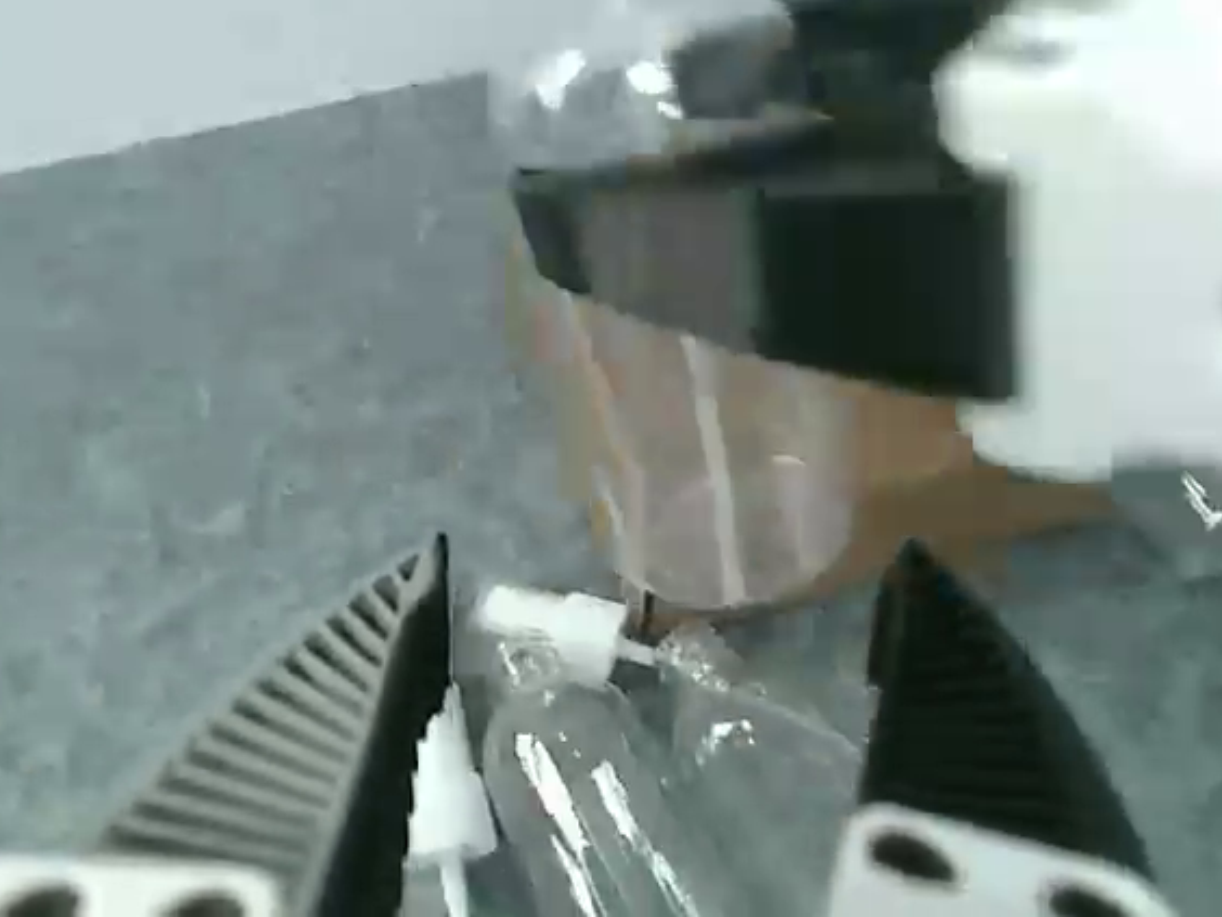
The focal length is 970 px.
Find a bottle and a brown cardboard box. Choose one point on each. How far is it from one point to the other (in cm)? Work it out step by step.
Bottle: pixel (607, 846), depth ≈ 23.5 cm
Brown cardboard box: pixel (926, 488), depth ≈ 27.0 cm
Offset in the image plane ≈ 12.2 cm
Depth offset = 27.0 - 23.5 = 3.5 cm
Distance = √(offset in the image plane² + depth offset²) = √(12.2² + 3.5²) = 12.7 cm
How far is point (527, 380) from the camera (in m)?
0.329
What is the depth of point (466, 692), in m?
0.259
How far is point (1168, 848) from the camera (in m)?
0.229
